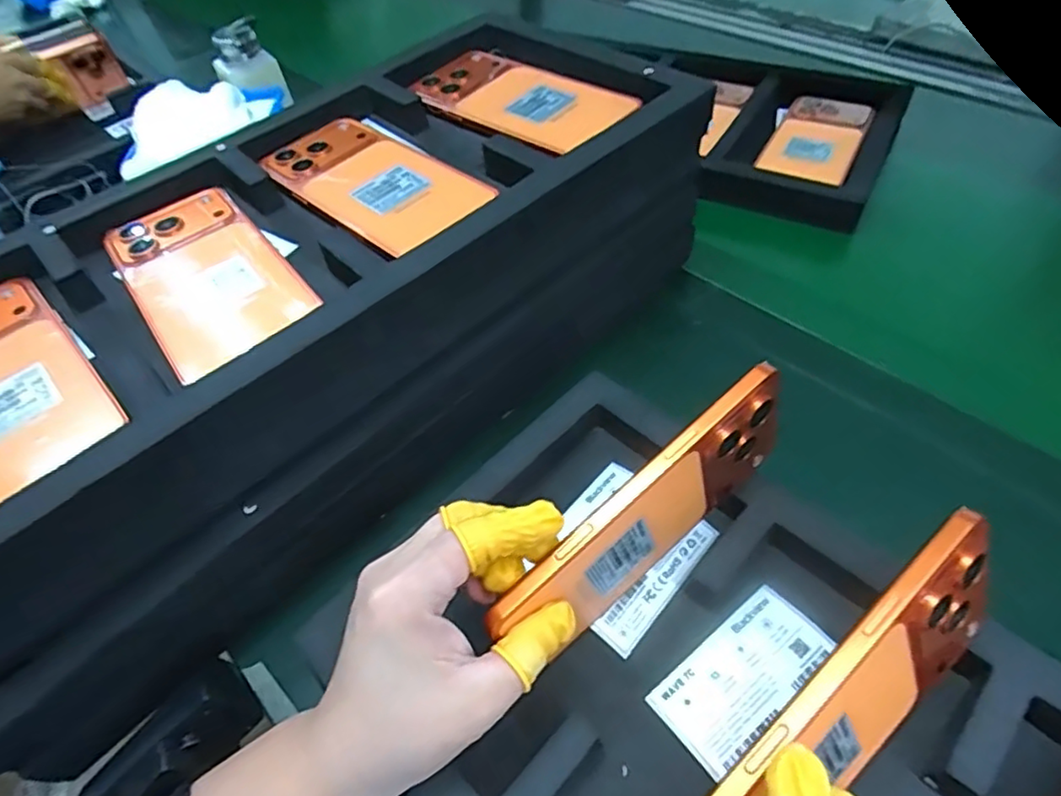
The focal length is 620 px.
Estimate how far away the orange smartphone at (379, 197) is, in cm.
37.9
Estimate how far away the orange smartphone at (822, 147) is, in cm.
56.4
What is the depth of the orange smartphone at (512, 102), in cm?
42.1
